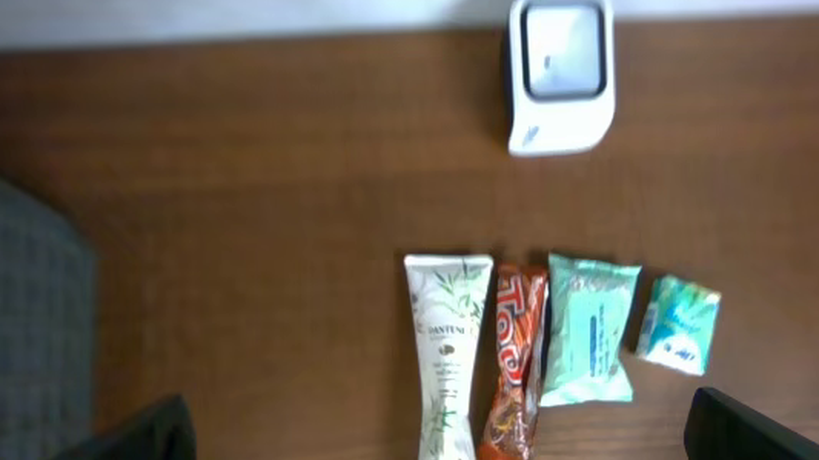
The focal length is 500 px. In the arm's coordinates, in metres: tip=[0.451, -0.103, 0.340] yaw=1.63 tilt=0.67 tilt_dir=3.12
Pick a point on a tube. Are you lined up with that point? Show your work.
Tube: at (447, 279)
Going straight down, the gripper lands at: (417, 366)
Offset right in the image ≈ 0.025 m
Offset up in the image ≈ 0.076 m
Image right, in the arm's axes = (cos(yaw), sin(yaw)) = (cos(1.63), sin(1.63)) = (-0.059, 0.998)
Image up, in the arm's axes = (-sin(yaw), cos(yaw)) = (-0.998, -0.059)
Move = offset right × image right + offset up × image up = 0.025 × (-0.059, 0.998) + 0.076 × (-0.998, -0.059) = (-0.077, 0.020) m
New position = tip + move = (0.451, -0.103) + (-0.077, 0.020) = (0.374, -0.083) m
Length of the move = √((-0.077)² + 0.020²) = 0.080 m
Lined up (within 0.02 m)? 0.080 ≥ 0.02, so no
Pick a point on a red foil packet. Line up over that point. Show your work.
Red foil packet: at (523, 282)
Going straight down, the gripper lands at: (417, 366)
Offset right in the image ≈ 0.089 m
Offset up in the image ≈ 0.073 m
Image right, in the arm's axes = (cos(yaw), sin(yaw)) = (cos(1.63), sin(1.63)) = (-0.059, 0.998)
Image up, in the arm's axes = (-sin(yaw), cos(yaw)) = (-0.998, -0.059)
Move = offset right × image right + offset up × image up = 0.089 × (-0.059, 0.998) + 0.073 × (-0.998, -0.059) = (-0.078, 0.085) m
New position = tip + move = (0.451, -0.103) + (-0.078, 0.085) = (0.373, -0.018) m
Length of the move = √((-0.078)² + 0.085²) = 0.115 m
Lined up before moving (within 0.02 m)? 0.115 ≥ 0.02, so no
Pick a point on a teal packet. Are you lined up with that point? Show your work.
Teal packet: at (593, 285)
Going straight down, the gripper lands at: (417, 366)
Offset right in the image ≈ 0.151 m
Offset up in the image ≈ 0.071 m
Image right, in the arm's axes = (cos(yaw), sin(yaw)) = (cos(1.63), sin(1.63)) = (-0.059, 0.998)
Image up, in the arm's axes = (-sin(yaw), cos(yaw)) = (-0.998, -0.059)
Move = offset right × image right + offset up × image up = 0.151 × (-0.059, 0.998) + 0.071 × (-0.998, -0.059) = (-0.080, 0.147) m
New position = tip + move = (0.451, -0.103) + (-0.080, 0.147) = (0.371, 0.044) m
Length of the move = √((-0.080)² + 0.147²) = 0.167 m
Lined up (within 0.02 m)? 0.167 ≥ 0.02, so no
